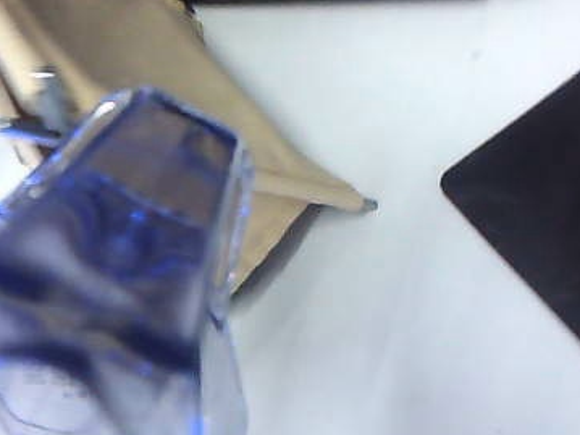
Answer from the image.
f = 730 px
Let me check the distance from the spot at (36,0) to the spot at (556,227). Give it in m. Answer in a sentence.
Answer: The Euclidean distance from the spot at (36,0) to the spot at (556,227) measures 0.230 m.
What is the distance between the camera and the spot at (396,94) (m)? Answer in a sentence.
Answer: In this image, the depth of the spot at (396,94) is roughly 0.359 m.
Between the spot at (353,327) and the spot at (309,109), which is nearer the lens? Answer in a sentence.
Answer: Of the spot at (353,327) and the spot at (309,109), the one nearer the lens is the spot at (353,327).
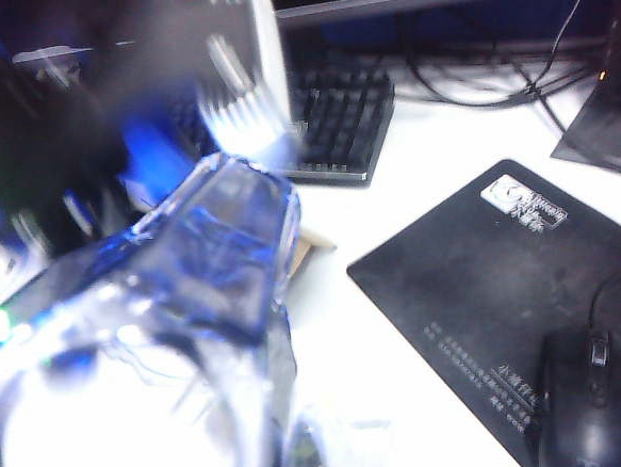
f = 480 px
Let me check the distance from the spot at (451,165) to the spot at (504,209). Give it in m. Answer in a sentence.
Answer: The Euclidean distance from the spot at (451,165) to the spot at (504,209) measures 0.078 m.
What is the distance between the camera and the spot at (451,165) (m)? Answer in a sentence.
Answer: In this image, the depth of the spot at (451,165) is roughly 0.500 m.
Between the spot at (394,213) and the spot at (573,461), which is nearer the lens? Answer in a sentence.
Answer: Of the spot at (394,213) and the spot at (573,461), the one nearer the lens is the spot at (573,461).
